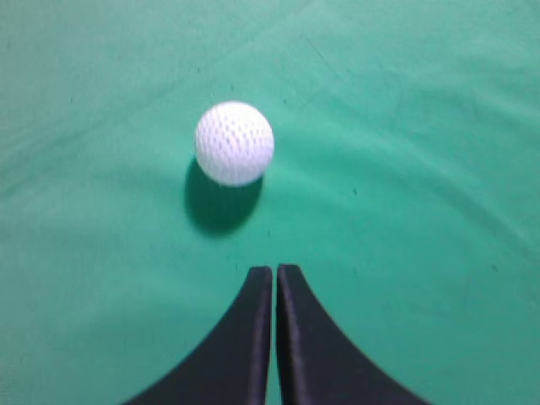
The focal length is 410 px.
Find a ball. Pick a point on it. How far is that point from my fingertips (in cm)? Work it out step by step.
Where the fingertips would meet: pixel (277, 297), depth ≈ 12.0 cm
Ball: pixel (233, 134), depth ≈ 19.0 cm
Forward = object depth − fingertip depth = 19.0 − 12.0 = 7.0 cm
Right of the fingertips ≈ -1.9 cm
Down from the fingertips ≈ -5.6 cm
Total distance = √(forward² + right² + down²) = √(7.0² + (-1.9)² + (-5.6)²) = 9.2 cm
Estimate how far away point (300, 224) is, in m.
0.226
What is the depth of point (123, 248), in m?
0.215
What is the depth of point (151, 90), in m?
0.228
